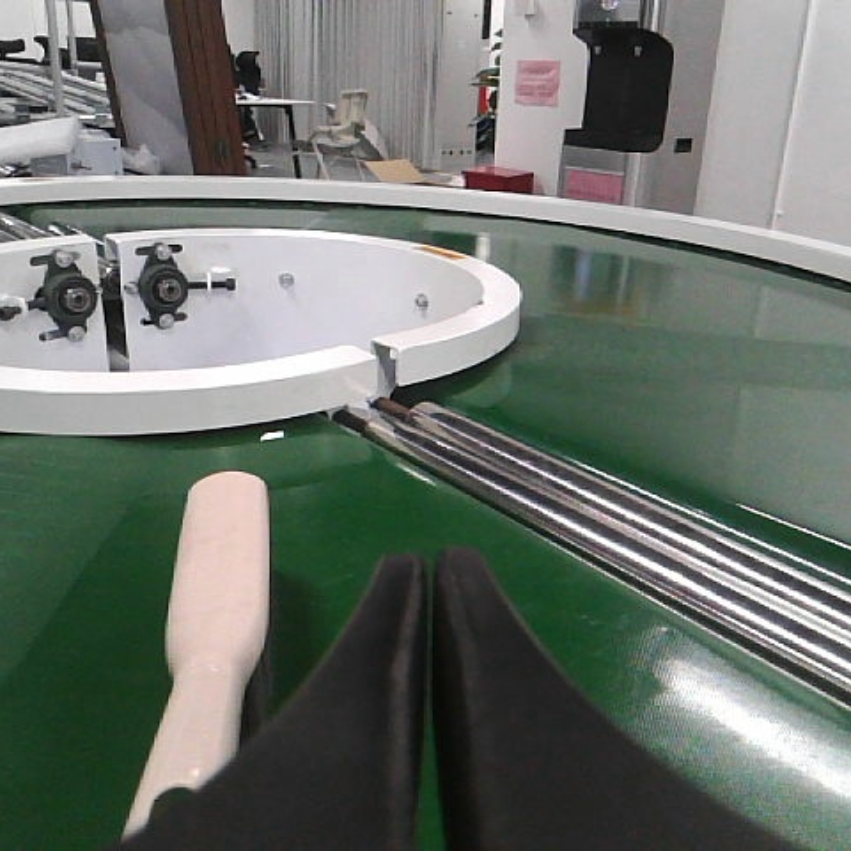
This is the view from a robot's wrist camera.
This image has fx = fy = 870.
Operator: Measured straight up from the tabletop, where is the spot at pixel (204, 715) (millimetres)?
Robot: about 71 millimetres
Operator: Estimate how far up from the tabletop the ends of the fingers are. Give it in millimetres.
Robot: about 179 millimetres
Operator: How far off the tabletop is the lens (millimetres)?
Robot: about 250 millimetres
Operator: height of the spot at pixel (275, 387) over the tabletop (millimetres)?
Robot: about 31 millimetres
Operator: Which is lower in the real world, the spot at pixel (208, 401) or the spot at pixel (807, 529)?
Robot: the spot at pixel (807, 529)
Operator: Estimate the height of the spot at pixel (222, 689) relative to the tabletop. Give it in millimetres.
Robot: about 66 millimetres
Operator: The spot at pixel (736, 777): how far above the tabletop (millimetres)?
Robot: about 0 millimetres
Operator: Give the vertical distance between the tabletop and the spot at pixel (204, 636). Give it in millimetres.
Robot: about 62 millimetres
